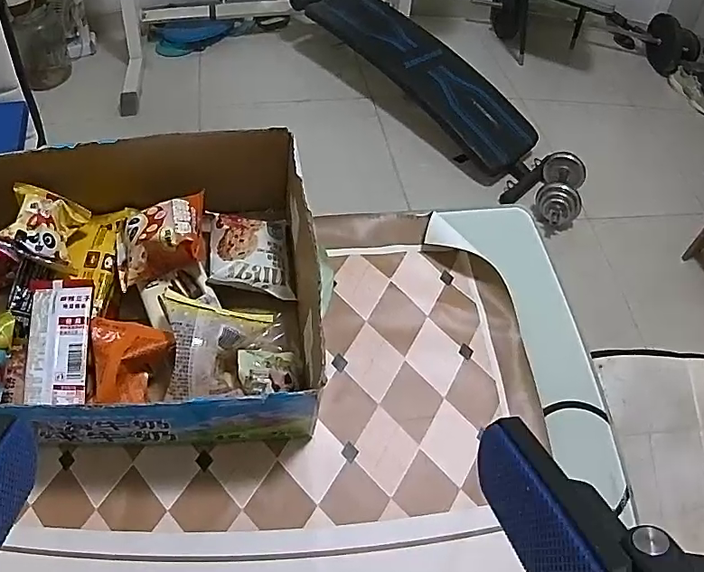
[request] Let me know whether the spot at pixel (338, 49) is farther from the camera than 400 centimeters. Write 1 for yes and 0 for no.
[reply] 0
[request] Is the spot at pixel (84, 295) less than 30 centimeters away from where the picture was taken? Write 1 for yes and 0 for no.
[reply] 0
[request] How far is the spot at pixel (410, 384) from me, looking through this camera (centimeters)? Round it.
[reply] About 49 centimeters from the camera.
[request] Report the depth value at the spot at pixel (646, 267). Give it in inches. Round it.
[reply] Roughly 61 inches from the viewpoint.
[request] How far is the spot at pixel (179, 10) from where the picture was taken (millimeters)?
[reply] Around 1836 millimeters.
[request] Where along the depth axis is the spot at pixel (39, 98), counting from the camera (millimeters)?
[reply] I'd say 1711 millimeters.
